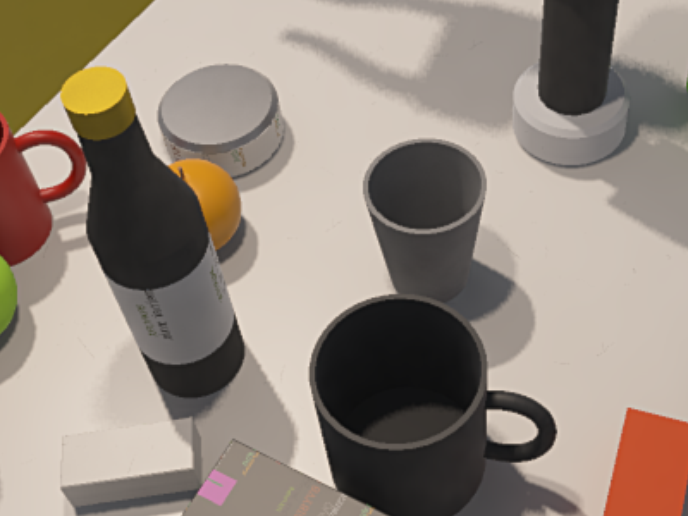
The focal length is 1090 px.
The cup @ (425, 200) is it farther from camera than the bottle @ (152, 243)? Yes.
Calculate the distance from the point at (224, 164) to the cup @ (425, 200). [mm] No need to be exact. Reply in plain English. That's roughly 149 millimeters.
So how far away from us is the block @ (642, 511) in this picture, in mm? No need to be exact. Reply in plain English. 562 millimeters from the camera.
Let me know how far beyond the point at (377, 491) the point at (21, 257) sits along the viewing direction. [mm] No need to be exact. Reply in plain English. It's 168 millimeters deeper.
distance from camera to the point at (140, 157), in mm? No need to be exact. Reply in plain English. 517 millimeters.
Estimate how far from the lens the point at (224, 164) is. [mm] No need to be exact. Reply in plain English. It's roughly 744 millimeters from the lens.
